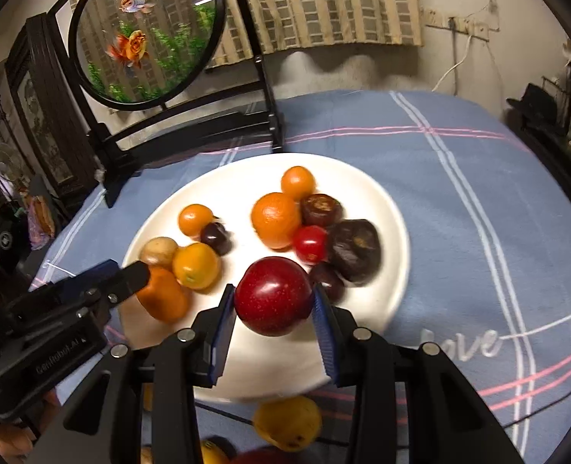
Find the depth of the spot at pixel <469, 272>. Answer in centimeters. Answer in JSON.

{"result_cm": 14.6}

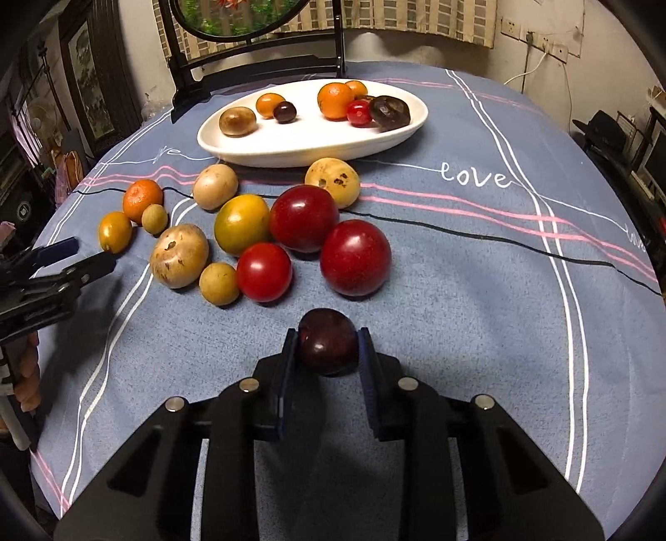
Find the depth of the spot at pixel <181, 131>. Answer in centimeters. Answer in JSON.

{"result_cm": 31.5}

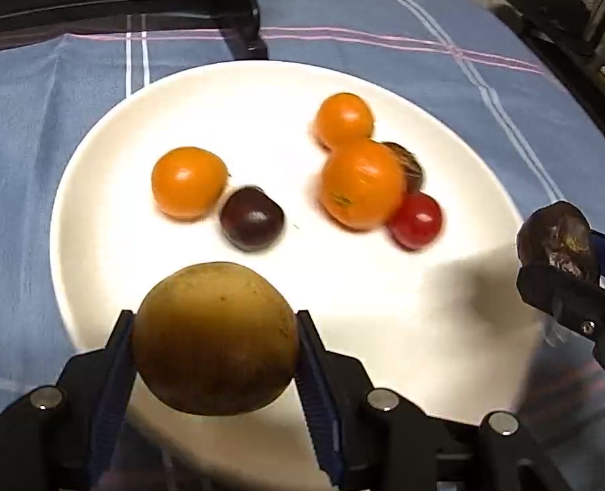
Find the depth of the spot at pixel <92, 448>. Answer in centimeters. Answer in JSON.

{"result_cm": 6.3}

